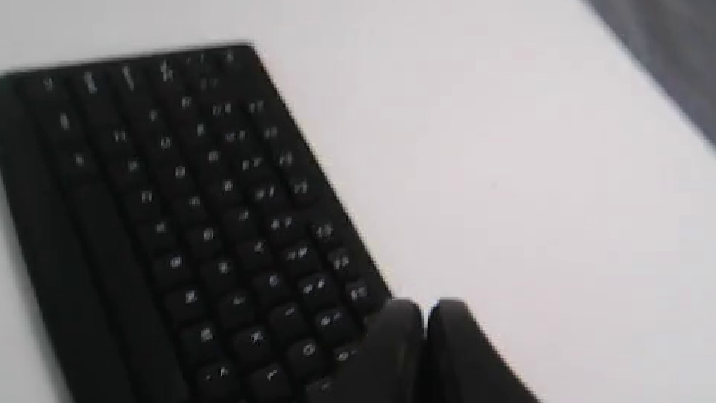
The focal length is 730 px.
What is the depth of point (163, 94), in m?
0.390
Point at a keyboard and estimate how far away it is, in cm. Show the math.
Pixel: (209, 282)
Edge pixels: (40, 308), (333, 191)
Size in pixels = sqrt((333 - 40)^2 + (308 - 191)^2) = 315 px
Physical size ≈ 14.7 cm
Distance = focal length * physical size / size in pixels = 730 * 14.7 / 315 = 34.1 cm
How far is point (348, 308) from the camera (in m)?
0.356
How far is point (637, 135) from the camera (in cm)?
57.6
